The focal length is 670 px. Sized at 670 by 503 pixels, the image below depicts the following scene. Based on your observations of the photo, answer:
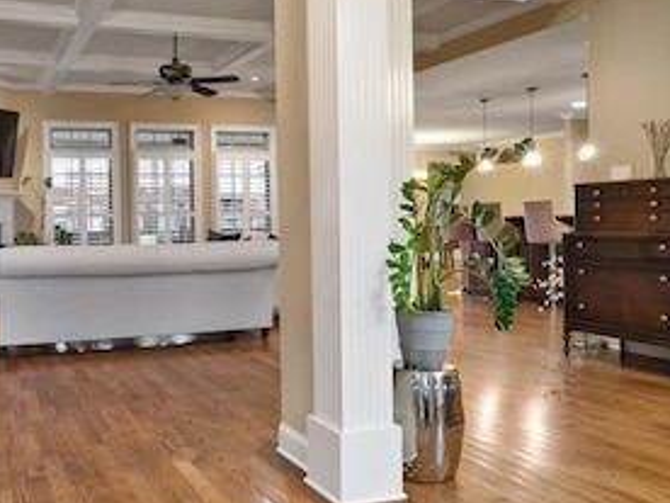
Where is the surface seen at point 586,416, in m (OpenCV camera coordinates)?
(1.18, 0.81, 3.77)

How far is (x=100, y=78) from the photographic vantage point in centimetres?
781

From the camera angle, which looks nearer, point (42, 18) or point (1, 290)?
point (1, 290)

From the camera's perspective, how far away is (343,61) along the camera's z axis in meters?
2.42

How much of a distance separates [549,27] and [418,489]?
457 cm

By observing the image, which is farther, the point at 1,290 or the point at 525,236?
the point at 525,236

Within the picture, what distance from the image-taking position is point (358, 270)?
248 cm

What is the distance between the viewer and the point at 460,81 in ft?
28.4

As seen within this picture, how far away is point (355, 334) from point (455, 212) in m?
0.65

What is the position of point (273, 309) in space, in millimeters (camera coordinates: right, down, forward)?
(-568, 496, 5803)

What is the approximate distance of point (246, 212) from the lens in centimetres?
968

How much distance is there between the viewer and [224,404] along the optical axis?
359 centimetres

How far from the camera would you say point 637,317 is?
4.92 m

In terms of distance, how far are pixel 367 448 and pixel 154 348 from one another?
2988 mm

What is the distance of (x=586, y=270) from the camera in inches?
207

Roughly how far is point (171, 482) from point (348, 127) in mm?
1468

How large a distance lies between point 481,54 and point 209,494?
593cm

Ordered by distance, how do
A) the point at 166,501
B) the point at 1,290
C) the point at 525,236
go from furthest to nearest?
the point at 525,236 > the point at 1,290 > the point at 166,501

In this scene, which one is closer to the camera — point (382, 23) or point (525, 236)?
point (382, 23)

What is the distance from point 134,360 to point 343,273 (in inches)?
106

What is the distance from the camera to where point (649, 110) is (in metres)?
5.22

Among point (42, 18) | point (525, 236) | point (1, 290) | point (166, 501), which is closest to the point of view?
point (166, 501)

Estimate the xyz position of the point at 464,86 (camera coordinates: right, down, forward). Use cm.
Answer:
(152, -209, 899)
